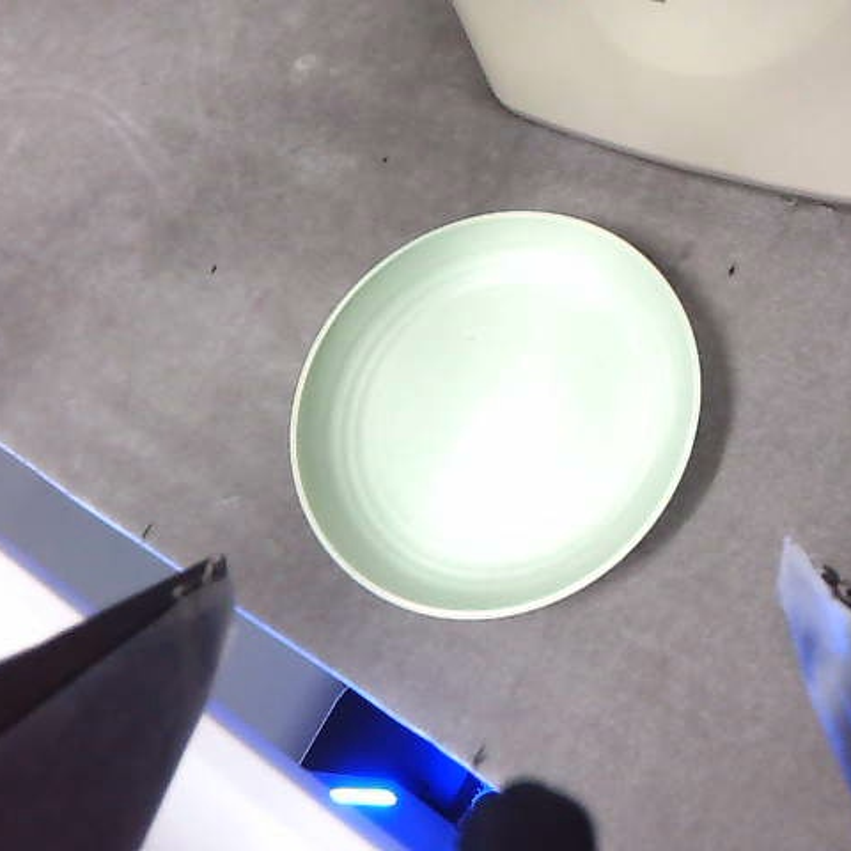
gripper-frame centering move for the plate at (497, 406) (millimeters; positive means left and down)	(7, 59)
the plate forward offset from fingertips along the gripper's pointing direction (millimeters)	245
